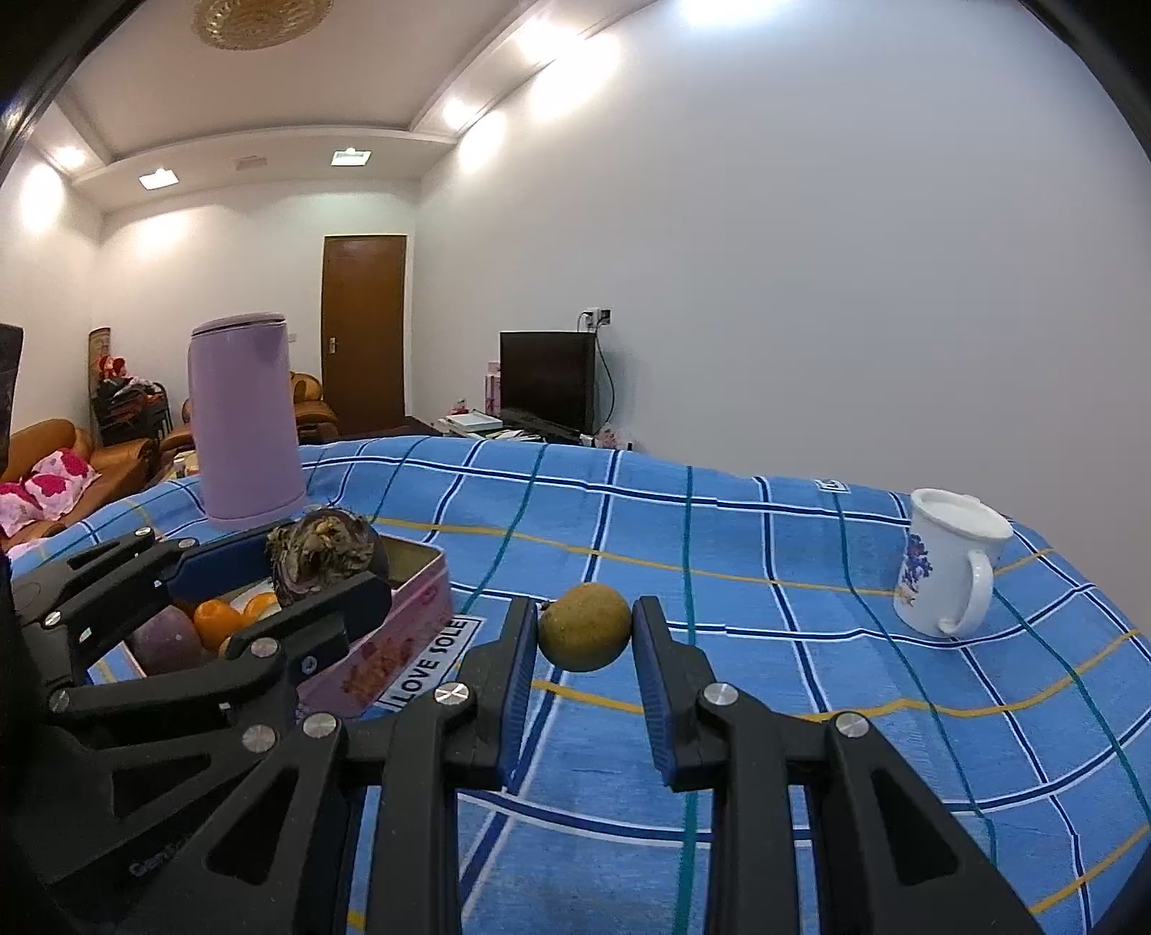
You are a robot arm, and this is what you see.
Input: If depth is the z coordinate along the optical axis, pointing away from the lens, is the depth of the small round yellow-green fruit near (585, 631) higher than that of the lilac kettle?
Output: No
Input: Does reaching the white flowered mug with the camera take a longer move than reaching the small round yellow-green fruit near (585, 631)?
Output: Yes
Input: If both were identical tools, which would look larger to this wrist camera, the lilac kettle or the white flowered mug?
Output: The white flowered mug
Input: Claim one: the lilac kettle sits left of the white flowered mug. Claim two: the lilac kettle sits right of the white flowered mug. Which claim is false, the second claim or the first claim?
Output: The second claim
Input: To keep a tool well away from the small round yellow-green fruit near (585, 631), on which side of the lilac kettle should it wait, right or left in the image?
Output: Left
Input: If this shot were printed on clear film and looked at from the front, would the small round yellow-green fruit near (585, 631) appear on the right or left of the white flowered mug?
Output: Left
